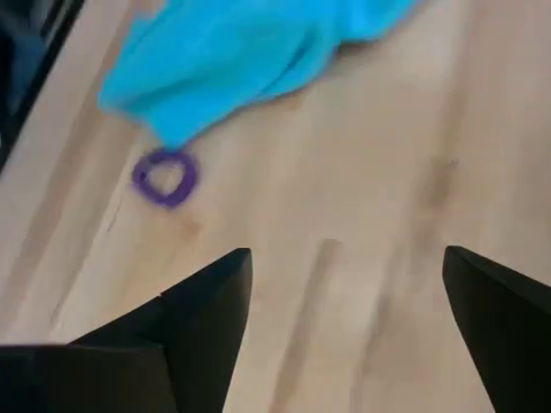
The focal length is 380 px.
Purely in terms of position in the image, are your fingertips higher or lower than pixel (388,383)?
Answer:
Higher.
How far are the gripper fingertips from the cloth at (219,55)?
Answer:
Roughly 19.1 cm.
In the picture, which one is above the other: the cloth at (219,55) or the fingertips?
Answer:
The cloth at (219,55).
